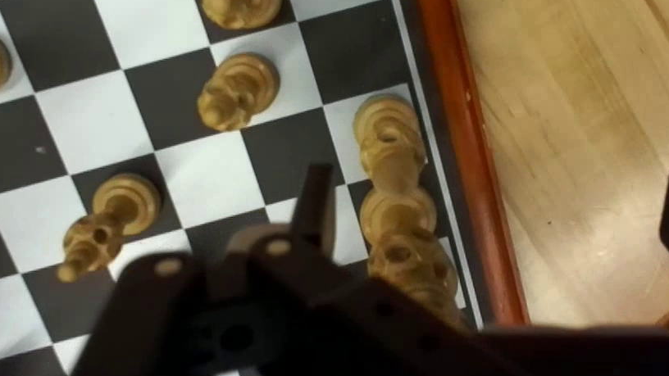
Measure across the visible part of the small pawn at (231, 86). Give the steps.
True span: about 2.2 cm
Edge pixels: (215, 70), (257, 112)
Span in pixels = sqrt((257 - 215)^2 + (112 - 70)^2) = 59 px
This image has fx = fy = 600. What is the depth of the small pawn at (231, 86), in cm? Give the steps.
Distance from the camera = focal length * true span / span in pixels = 600 * 2.2 / 59 = 22.4 cm
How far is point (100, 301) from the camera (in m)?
0.287
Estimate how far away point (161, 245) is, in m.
0.282
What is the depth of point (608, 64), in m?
0.298
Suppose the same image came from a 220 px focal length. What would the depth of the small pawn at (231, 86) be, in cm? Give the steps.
Distance from the camera = focal length * true span / span in pixels = 220 * 2.2 / 59 = 8.2 cm
